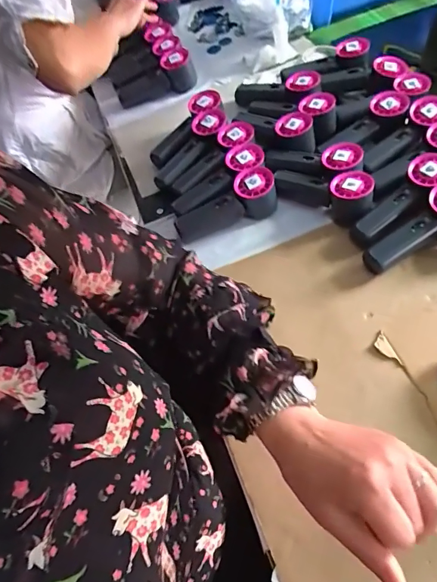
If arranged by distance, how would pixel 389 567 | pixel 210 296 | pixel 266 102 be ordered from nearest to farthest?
pixel 389 567 → pixel 210 296 → pixel 266 102

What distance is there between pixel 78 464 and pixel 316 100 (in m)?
0.656

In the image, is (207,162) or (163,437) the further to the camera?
(207,162)

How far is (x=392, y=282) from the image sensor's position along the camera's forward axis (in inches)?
20.85

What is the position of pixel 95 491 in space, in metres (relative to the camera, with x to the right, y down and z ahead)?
(-0.068, 0.111, 0.222)

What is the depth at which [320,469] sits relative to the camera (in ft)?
0.907

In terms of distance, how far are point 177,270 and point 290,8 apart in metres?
0.721

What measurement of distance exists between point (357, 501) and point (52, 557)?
185mm

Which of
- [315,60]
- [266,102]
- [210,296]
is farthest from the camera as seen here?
[315,60]

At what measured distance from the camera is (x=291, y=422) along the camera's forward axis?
32.0 centimetres

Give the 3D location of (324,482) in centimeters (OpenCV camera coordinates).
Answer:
(7.4, 13.5, 27.0)

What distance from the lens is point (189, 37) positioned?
3.305 ft

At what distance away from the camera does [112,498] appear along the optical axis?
0.227 meters

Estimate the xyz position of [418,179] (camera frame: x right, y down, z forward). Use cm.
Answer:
(27.2, -15.0, 55.7)

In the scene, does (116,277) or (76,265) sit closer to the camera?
(76,265)

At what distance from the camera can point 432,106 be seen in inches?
24.75

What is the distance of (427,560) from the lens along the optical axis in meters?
0.340

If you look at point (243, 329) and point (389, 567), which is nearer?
point (389, 567)

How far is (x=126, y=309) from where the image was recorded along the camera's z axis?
1.217 feet

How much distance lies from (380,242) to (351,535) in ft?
1.200

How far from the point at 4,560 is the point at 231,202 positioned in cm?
51.9

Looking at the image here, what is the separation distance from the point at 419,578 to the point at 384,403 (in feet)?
0.557

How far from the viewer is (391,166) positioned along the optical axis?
60.5 cm
